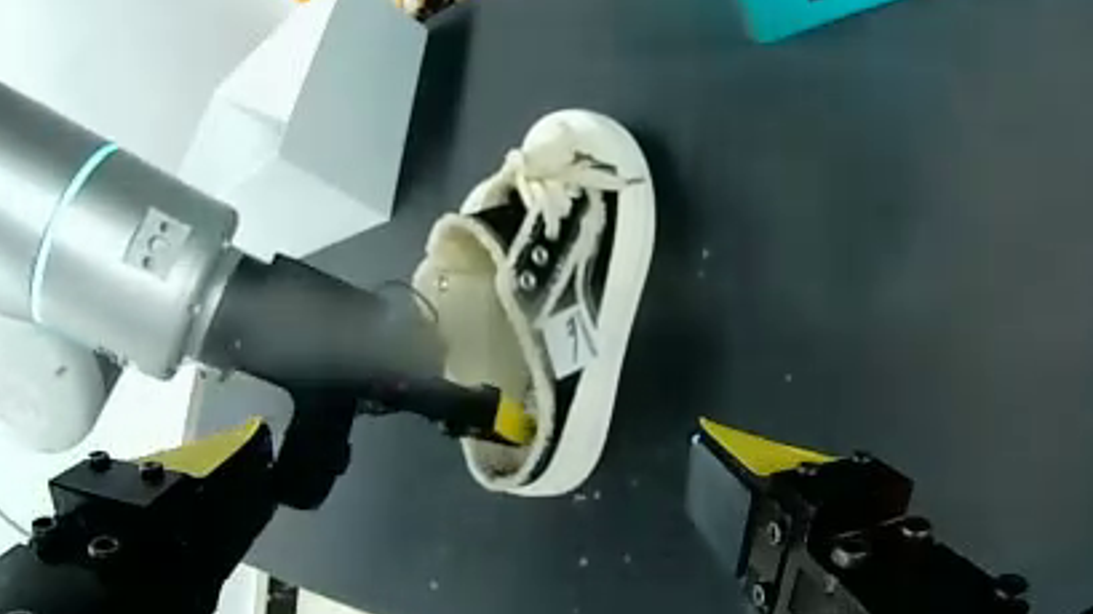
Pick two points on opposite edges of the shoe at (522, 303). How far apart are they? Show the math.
Physical size ~ 23.8 cm
Endpoints: (478, 478), (572, 111)
Apparent size = sqrt((572 - 478)**2 + (478 - 111)**2) = 379 px
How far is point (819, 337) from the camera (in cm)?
25.8
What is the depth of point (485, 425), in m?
0.296
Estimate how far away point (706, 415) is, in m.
0.283
